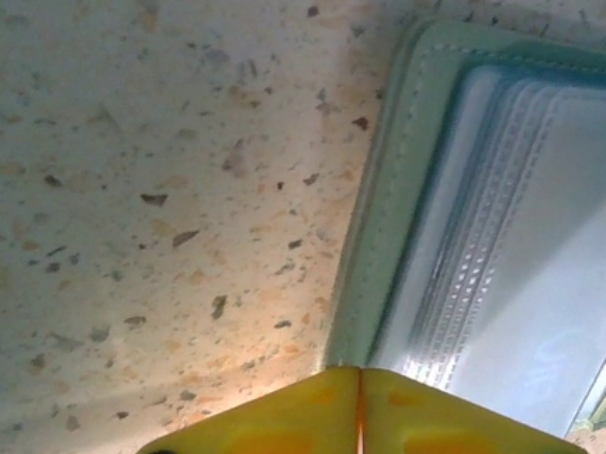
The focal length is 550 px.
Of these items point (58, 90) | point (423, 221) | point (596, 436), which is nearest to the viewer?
point (58, 90)

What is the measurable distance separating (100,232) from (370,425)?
43 mm

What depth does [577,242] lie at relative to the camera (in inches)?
3.80

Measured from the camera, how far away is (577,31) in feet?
0.288

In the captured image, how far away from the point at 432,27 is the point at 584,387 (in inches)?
3.83

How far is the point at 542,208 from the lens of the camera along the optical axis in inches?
3.47

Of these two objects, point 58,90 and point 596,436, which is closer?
point 58,90

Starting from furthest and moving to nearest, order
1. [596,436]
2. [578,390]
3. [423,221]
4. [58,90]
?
[596,436]
[578,390]
[423,221]
[58,90]

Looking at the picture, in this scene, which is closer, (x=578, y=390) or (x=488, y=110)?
(x=488, y=110)

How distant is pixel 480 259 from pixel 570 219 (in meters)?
0.019

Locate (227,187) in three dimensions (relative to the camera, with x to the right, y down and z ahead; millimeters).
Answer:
(-10, -6, 77)

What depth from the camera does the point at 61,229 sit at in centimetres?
7.1

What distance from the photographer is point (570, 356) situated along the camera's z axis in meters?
0.116

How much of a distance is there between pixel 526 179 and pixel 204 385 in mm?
63

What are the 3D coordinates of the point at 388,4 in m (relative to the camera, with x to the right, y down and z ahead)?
(0.012, -0.030, 0.073)

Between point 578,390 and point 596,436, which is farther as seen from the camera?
point 596,436

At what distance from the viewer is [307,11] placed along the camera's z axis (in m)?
0.069

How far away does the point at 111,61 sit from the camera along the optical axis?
63 mm

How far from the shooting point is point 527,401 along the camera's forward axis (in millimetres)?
119

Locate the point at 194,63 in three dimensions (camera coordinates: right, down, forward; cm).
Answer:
(-1.3, -2.0, 6.7)

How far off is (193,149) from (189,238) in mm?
13

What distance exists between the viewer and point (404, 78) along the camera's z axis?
74mm

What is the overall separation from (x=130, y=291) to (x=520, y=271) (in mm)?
64
